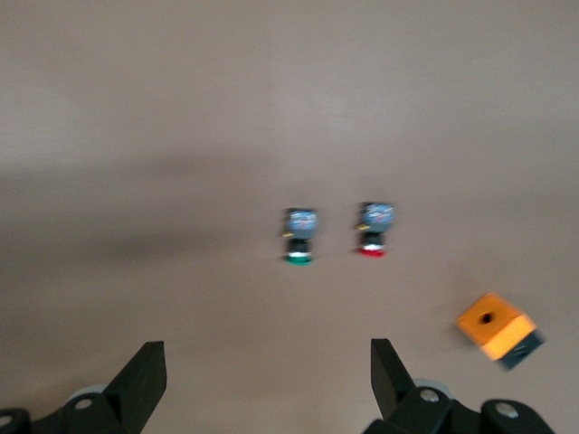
How far away does the small orange block at pixel 496,326 sit from the point where this was shot? In m, please. A rough figure will do.

0.51m.

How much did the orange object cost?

Can't tell from a photo.

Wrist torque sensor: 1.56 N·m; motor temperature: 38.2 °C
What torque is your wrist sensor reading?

1.56 N·m

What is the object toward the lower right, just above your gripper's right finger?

It's a small orange block with a dark hole in it and a dark part at one end.

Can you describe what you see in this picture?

Two small blue-topped items, one with a green end and one with a red end, and an orange and dark block lie on a plain beige-grey surface, with black gripper fingers at the bottom edge.

